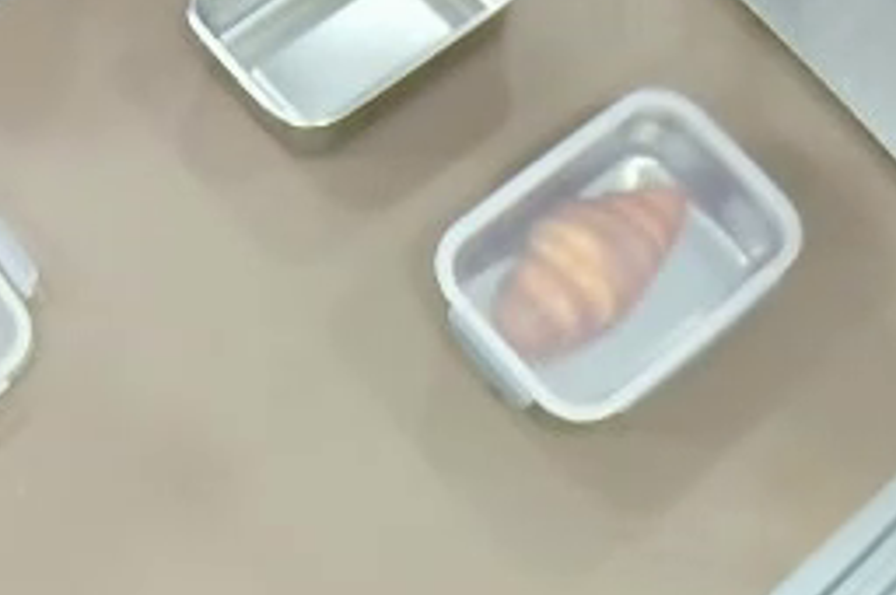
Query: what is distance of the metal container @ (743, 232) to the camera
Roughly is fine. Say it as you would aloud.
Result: Seventy-one centimetres
